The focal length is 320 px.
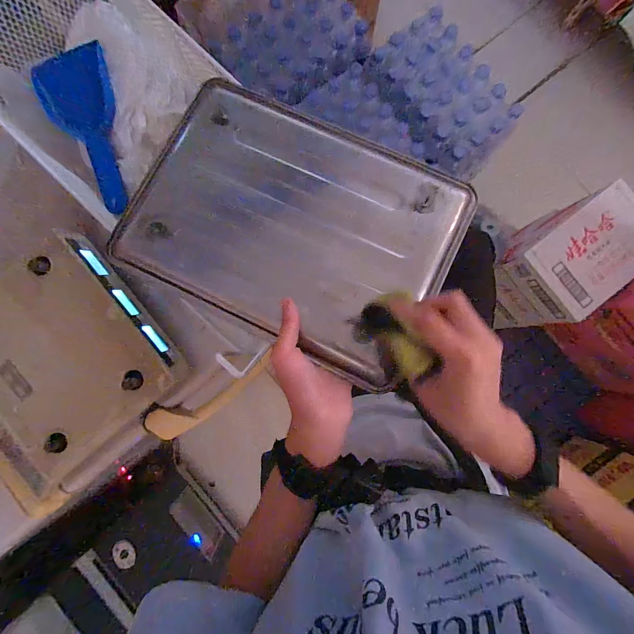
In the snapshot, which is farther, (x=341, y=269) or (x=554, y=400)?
(x=554, y=400)

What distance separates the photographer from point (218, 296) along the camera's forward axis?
34.2 cm

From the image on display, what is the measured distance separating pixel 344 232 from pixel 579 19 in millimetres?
1869

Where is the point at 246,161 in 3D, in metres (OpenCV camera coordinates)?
(-0.075, -0.166, 0.345)

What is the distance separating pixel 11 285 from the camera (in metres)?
0.54

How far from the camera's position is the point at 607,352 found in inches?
43.75

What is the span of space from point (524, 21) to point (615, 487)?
1966 millimetres

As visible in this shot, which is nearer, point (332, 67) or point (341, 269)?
point (341, 269)

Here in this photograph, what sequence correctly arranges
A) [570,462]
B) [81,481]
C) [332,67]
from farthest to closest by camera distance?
1. [570,462]
2. [332,67]
3. [81,481]

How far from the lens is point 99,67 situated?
1.762ft

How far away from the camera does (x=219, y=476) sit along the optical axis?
133.9 cm

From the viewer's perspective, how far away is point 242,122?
0.35 meters

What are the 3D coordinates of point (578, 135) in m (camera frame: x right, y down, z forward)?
(1.316, -0.914, 1.632)

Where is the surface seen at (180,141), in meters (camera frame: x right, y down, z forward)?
(-0.149, -0.192, 0.354)

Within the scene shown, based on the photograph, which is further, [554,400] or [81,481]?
[554,400]

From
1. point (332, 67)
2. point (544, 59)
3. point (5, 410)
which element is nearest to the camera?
point (5, 410)

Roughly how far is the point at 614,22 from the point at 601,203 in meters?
0.91

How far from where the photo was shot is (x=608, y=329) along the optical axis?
1.07 metres

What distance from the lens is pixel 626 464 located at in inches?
40.86

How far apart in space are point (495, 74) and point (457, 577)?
2.23 metres

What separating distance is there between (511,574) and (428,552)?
62mm

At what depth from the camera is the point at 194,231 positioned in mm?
346

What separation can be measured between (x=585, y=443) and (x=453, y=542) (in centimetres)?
133.0
